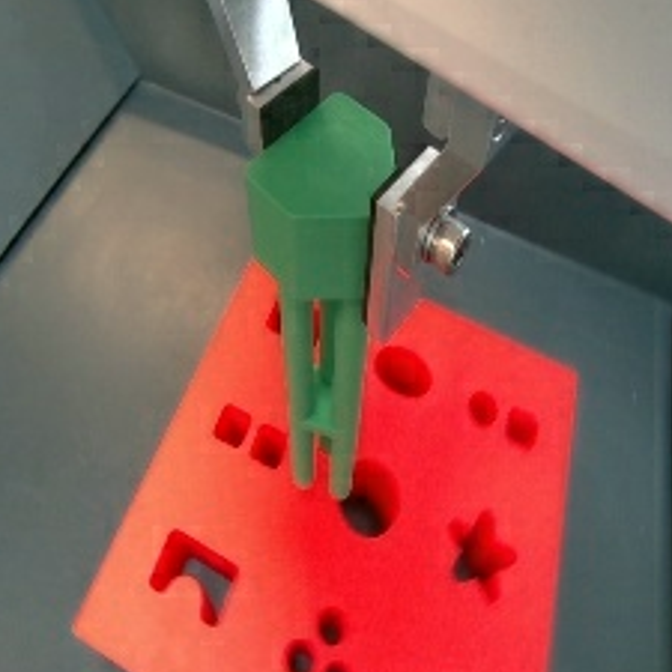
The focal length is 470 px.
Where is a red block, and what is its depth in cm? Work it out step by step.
Pixel: (330, 631)
Endpoints: (146, 482), (557, 570)
Apparent size = √((557 - 146)² + (570 - 482)²) = 420 px
Physical size ≈ 23.3 cm
Depth = focal length × physical size / apparent size = 470 × 23.3 / 420 = 26.1 cm
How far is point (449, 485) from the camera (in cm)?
27.1
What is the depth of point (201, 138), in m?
0.450
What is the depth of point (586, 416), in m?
0.349
